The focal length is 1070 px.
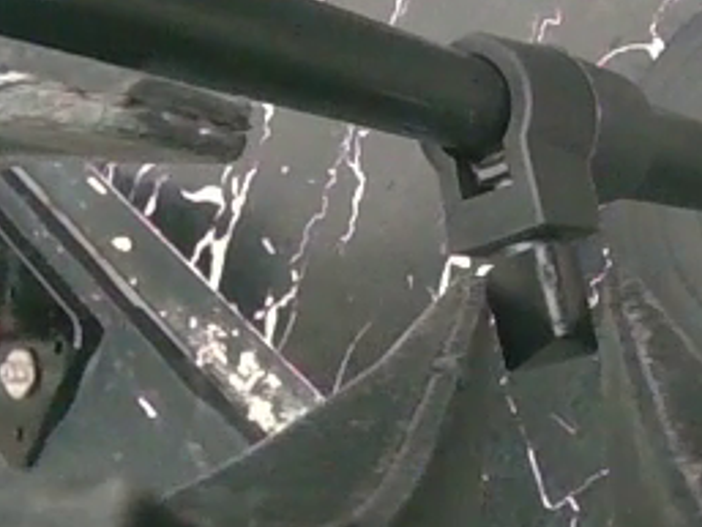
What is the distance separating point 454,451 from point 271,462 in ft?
0.105

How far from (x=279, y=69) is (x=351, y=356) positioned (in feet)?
0.823

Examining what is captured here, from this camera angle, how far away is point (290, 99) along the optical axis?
107 mm

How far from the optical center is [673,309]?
268 mm

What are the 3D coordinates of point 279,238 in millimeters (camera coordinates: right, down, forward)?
(-23, -9, 375)

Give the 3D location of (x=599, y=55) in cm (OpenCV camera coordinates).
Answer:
(6.9, -5.8, 29.2)

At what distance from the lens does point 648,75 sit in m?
0.274

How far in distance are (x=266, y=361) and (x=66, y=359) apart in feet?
0.342

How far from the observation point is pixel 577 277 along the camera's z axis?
0.127 metres

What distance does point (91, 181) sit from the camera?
0.458m

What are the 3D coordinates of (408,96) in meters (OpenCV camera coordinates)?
(0.006, -0.018, 0.116)

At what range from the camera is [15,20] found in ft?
0.282

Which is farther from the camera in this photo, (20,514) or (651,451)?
(651,451)

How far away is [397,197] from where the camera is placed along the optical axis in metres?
0.339

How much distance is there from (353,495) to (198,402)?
0.333m

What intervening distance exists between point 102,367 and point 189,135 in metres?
0.371

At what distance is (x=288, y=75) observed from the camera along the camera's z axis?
104 millimetres

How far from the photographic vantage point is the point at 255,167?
1.265 ft

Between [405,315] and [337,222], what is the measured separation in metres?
0.042
